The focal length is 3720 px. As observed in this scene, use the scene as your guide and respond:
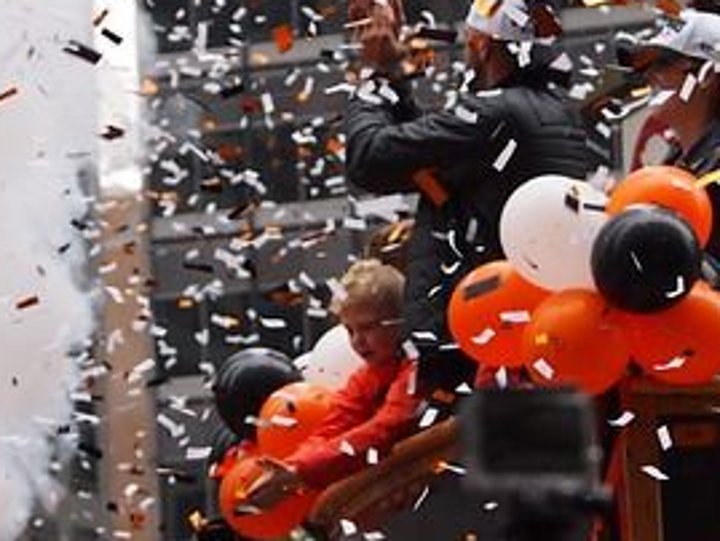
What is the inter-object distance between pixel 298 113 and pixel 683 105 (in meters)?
51.8

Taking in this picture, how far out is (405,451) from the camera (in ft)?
30.0

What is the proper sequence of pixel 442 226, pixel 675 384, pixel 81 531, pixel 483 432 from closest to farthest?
pixel 483 432
pixel 675 384
pixel 442 226
pixel 81 531

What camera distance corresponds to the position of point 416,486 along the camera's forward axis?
909 cm

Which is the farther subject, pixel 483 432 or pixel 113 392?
pixel 113 392

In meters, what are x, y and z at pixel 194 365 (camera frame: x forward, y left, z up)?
(69.05, 3.09, -1.77)

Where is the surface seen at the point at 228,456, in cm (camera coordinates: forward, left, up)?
(1143, 40, -57)

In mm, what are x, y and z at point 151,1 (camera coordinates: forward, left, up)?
(64227, 3609, 4650)

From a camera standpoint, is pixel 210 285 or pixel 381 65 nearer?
pixel 381 65

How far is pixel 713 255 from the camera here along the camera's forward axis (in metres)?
9.65

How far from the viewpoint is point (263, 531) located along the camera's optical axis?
10724mm

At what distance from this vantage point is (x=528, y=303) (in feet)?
27.9

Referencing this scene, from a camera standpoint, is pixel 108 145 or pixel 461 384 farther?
pixel 108 145

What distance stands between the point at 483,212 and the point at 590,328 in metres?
1.53

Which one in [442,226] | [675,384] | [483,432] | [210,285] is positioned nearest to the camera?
[483,432]

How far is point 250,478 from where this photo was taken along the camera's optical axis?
10662 millimetres

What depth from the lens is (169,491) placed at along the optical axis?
71.1 m

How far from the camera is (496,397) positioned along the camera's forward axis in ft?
10.9

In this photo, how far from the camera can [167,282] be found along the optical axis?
6718cm

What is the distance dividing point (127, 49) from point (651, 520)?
4466cm

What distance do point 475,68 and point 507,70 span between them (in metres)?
0.16

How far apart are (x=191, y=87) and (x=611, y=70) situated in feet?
150

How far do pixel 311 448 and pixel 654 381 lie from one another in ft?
6.41
